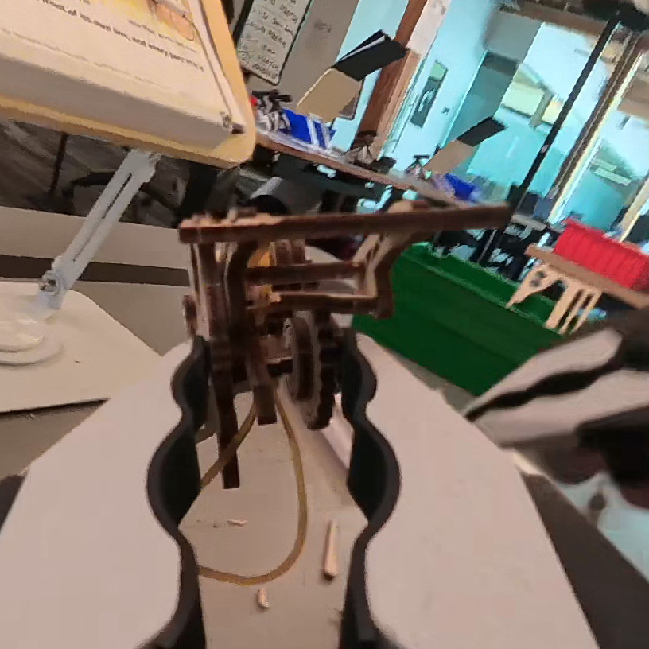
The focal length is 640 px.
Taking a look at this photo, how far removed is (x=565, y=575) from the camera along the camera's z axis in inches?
3.01

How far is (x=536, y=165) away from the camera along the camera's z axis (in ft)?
13.679

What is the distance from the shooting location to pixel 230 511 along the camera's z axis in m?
0.340

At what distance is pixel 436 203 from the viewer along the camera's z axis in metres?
0.123

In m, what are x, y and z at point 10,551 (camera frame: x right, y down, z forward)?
(-0.040, 0.029, 0.074)

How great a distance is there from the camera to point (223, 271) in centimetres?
12.9

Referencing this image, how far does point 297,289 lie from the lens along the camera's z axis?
137 mm

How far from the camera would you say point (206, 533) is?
314mm

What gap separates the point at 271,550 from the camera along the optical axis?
0.323 meters

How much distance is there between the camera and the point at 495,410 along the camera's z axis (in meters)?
0.331
